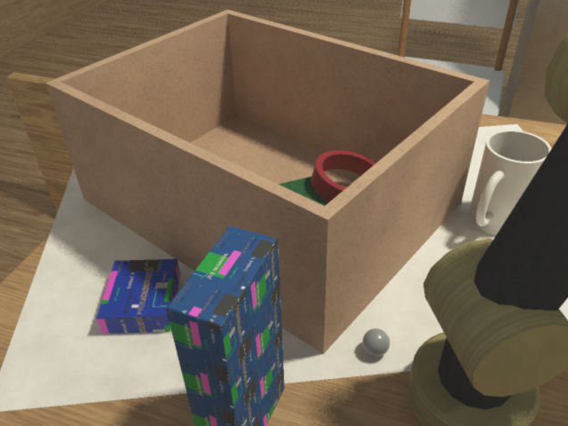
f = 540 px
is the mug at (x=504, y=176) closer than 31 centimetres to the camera no
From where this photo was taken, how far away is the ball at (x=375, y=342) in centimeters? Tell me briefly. The depth is 50.4 centimetres.
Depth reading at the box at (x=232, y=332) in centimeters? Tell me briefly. Roughly 33.7 centimetres from the viewpoint.
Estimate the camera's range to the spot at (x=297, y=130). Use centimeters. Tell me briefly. The depth is 81.1 centimetres.
